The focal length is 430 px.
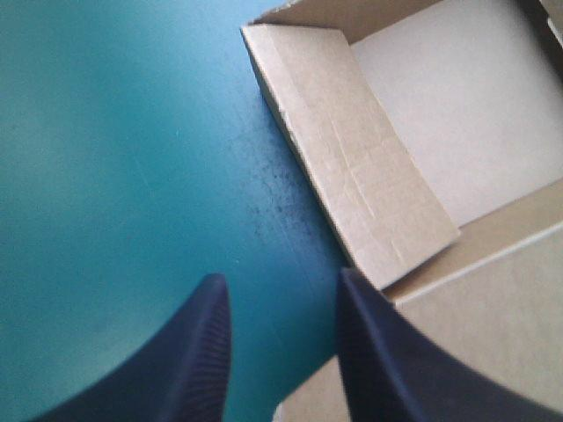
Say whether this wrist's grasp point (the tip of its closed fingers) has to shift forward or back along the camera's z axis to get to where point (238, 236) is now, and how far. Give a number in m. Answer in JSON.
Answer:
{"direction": "forward", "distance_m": 0.234}

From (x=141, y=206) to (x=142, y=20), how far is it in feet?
0.538

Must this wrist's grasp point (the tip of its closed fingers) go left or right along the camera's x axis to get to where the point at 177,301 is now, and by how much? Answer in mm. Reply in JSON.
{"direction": "left", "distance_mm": 83}

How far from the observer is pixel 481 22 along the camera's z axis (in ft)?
1.093

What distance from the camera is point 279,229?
1.157 feet

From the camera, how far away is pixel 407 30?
1.110 ft

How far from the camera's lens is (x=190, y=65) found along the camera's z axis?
14.85 inches

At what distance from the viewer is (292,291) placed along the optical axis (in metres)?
0.345

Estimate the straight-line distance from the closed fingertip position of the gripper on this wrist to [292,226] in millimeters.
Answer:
232

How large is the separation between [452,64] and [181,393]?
328 mm

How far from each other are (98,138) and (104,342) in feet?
0.551

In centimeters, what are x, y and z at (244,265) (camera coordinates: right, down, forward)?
(-2.7, 6.2, 35.0)

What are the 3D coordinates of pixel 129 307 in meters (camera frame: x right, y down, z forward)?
(-0.120, 0.095, 0.353)

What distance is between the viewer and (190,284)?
351mm

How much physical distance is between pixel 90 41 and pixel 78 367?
273 millimetres

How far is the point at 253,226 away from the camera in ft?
1.162

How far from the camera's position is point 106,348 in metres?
0.349

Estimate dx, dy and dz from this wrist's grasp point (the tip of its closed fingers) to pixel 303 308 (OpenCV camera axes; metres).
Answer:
(0.019, 0.062, 0.223)

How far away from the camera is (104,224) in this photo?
1.192 feet

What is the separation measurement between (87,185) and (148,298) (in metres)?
0.108

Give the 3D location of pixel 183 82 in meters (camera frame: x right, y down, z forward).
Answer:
(-0.082, -0.093, 0.376)

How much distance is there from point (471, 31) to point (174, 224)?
27.7 cm
